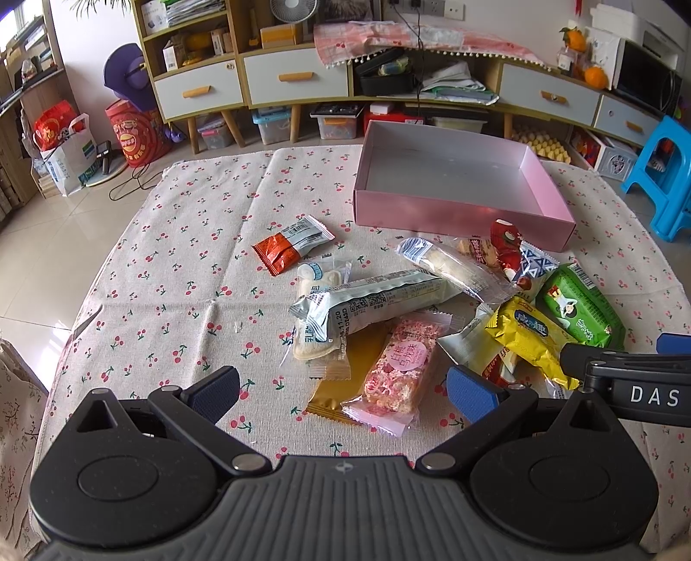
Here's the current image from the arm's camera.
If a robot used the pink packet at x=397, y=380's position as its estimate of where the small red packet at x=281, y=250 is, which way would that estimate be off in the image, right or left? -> right
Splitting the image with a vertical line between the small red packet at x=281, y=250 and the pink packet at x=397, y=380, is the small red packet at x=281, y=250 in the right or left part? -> left
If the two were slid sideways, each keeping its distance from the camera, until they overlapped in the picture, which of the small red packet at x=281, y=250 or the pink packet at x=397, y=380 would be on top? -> the pink packet
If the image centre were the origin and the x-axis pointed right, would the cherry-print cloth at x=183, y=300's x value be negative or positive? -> negative
